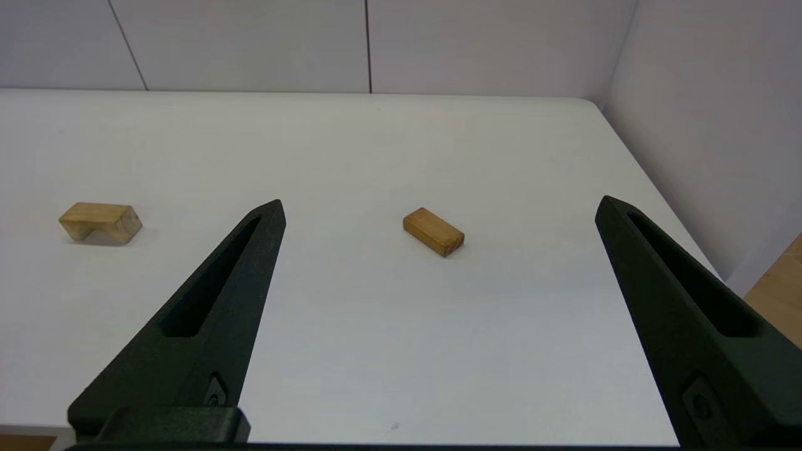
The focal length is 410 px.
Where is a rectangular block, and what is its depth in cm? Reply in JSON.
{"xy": [433, 232], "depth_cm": 39.6}
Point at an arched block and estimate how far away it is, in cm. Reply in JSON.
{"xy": [100, 221], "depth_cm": 40.2}
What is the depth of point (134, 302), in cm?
35.7
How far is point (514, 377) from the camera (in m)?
0.31
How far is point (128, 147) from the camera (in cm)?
54.6
